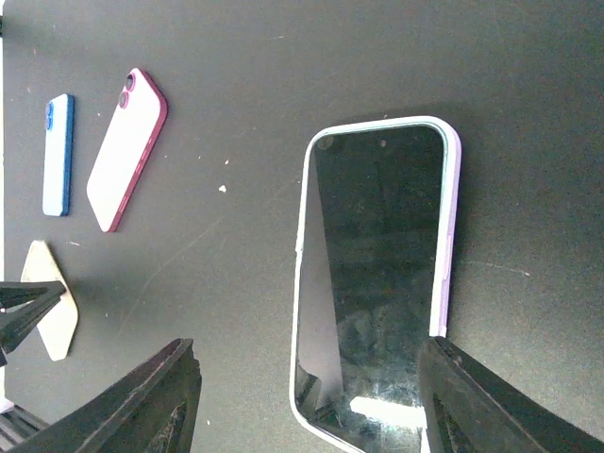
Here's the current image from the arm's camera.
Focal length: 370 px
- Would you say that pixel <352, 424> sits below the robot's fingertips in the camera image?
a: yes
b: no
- a
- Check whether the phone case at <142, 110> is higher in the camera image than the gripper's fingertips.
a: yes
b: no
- a
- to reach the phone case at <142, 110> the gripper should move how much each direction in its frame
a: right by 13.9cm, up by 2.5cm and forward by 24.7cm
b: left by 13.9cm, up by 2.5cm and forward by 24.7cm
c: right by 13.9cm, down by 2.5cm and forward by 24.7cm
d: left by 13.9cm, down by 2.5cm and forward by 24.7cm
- b
